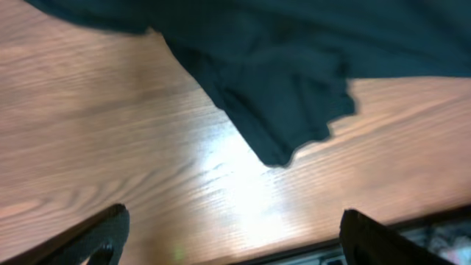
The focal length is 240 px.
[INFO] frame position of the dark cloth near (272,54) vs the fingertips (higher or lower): higher
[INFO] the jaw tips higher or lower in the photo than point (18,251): higher
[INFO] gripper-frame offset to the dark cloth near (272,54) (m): right: 0.036 / up: 0.039 / forward: 0.171
